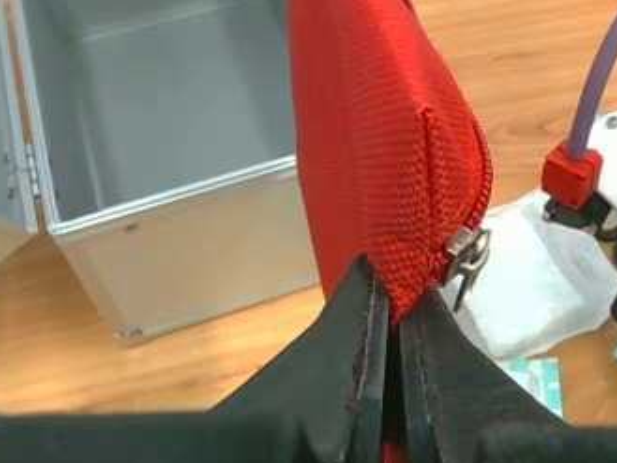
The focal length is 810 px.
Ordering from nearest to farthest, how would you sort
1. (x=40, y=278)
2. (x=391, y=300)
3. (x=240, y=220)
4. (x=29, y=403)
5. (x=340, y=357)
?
(x=340, y=357) < (x=391, y=300) < (x=240, y=220) < (x=29, y=403) < (x=40, y=278)

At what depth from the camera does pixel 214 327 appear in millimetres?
462

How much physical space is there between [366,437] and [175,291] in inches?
14.04

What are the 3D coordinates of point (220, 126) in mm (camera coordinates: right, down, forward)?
(-56, -69, 535)

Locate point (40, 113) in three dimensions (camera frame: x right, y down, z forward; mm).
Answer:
(-127, -57, 400)

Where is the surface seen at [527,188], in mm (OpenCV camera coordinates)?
(138, -27, 497)

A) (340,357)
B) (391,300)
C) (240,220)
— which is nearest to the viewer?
(340,357)

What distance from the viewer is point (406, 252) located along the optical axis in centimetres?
11.9

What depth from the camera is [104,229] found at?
367mm

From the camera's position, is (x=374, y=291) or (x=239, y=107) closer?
(x=374, y=291)

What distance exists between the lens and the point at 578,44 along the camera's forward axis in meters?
0.560

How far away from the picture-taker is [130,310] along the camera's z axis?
429mm

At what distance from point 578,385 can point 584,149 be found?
0.545 feet

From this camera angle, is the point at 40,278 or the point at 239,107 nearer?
the point at 40,278

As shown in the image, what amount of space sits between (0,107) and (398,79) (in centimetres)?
32.4

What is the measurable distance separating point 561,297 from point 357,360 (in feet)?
1.197

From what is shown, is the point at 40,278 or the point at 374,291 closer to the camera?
the point at 374,291

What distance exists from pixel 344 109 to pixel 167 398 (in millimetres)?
331

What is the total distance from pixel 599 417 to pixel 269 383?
0.368 meters

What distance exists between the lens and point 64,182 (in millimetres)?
408

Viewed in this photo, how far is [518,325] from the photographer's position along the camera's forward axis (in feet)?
1.412

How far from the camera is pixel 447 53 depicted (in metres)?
0.564

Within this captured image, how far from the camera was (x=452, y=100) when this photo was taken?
121 millimetres
